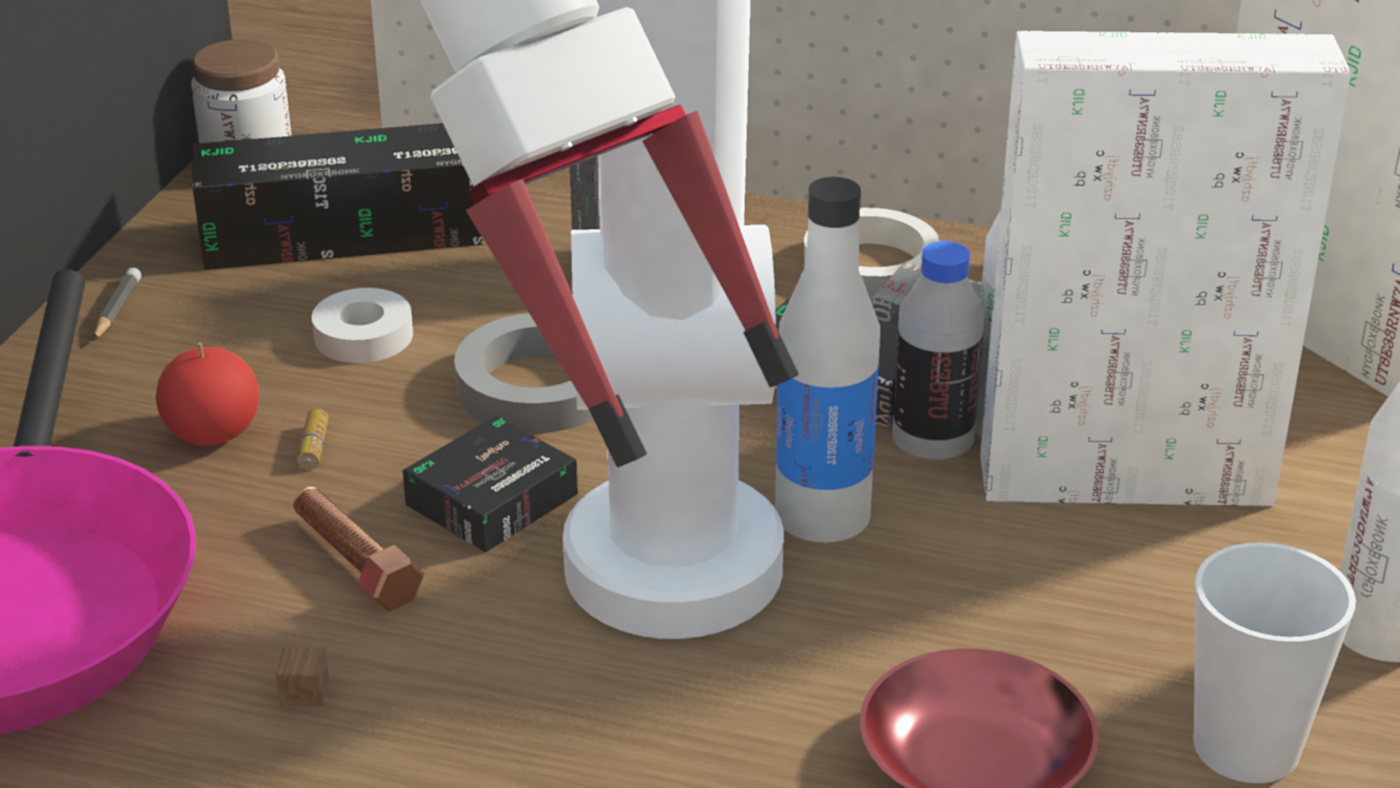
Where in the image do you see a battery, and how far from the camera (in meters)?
(312, 439), 1.449 meters

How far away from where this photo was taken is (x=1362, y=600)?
1276mm

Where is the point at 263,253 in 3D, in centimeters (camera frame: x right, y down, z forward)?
(-32.3, -10.4, 165.4)

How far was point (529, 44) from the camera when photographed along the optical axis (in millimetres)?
823

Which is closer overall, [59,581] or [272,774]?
[272,774]

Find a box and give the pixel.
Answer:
(1156, 263)

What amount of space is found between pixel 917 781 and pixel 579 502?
286mm

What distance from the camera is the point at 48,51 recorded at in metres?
1.57

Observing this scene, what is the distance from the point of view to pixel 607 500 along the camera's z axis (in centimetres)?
135.8

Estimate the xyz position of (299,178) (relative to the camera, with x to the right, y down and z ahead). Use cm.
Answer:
(-29.1, -15.7, 162.6)

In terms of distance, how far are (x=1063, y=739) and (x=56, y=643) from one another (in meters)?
0.58

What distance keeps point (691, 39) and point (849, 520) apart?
0.40 metres

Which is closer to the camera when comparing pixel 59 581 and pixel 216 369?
pixel 59 581

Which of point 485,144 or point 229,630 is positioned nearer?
point 485,144

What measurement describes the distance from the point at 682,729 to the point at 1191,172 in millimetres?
429

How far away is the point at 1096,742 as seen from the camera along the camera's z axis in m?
1.19

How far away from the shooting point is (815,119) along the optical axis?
206.3 centimetres

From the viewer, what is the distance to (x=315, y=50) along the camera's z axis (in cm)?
350.4

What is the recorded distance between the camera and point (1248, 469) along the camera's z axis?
139.6 cm
